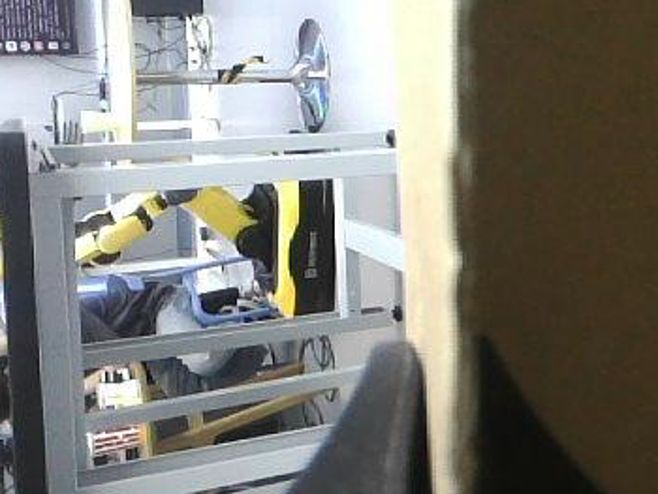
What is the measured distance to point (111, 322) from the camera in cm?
350.2

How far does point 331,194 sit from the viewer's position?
3004 millimetres

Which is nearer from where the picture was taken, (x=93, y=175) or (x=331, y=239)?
(x=93, y=175)

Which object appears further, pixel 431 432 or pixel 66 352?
pixel 66 352

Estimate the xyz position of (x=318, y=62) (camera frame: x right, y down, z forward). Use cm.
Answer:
(-3.7, -62.7, 313.9)

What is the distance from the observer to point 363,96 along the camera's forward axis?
9.114ft

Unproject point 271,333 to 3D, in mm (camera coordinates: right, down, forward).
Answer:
(-158, 241, 2679)

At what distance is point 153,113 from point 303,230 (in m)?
1.98

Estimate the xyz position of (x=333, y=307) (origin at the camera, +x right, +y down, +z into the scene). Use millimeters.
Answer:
(17, 191, 3014)

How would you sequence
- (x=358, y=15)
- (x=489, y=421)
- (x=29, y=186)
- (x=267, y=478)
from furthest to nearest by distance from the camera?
(x=358, y=15), (x=267, y=478), (x=29, y=186), (x=489, y=421)

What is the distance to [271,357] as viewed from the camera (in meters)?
3.06

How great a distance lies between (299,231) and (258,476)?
4.666 feet

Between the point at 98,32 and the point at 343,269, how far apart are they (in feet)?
10.03

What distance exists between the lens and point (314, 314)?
2842 mm

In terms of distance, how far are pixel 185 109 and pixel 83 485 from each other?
3364 millimetres

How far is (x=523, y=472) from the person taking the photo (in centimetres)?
8.4

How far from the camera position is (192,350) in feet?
8.66

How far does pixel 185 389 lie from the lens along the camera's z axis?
9.997 feet

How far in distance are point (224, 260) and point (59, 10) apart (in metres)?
2.30

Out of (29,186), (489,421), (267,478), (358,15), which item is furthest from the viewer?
(358,15)

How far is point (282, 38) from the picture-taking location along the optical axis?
3.49 m

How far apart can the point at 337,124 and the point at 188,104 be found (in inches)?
78.16

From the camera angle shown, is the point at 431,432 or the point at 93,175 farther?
the point at 93,175
